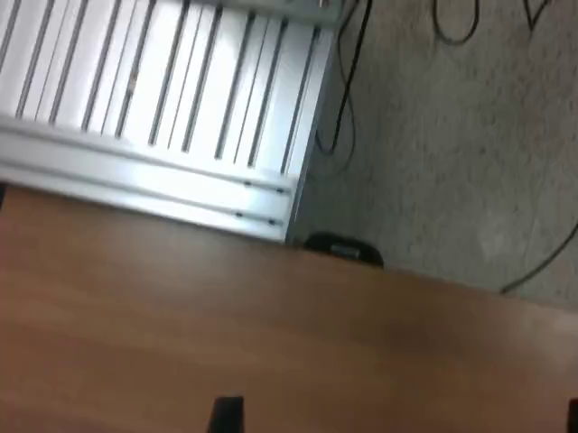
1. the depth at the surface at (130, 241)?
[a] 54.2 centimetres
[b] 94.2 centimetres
a
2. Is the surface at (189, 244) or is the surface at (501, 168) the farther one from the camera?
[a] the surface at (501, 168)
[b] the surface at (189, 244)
a
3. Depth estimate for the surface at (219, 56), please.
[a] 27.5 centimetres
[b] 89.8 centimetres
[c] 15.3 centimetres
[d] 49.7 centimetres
d
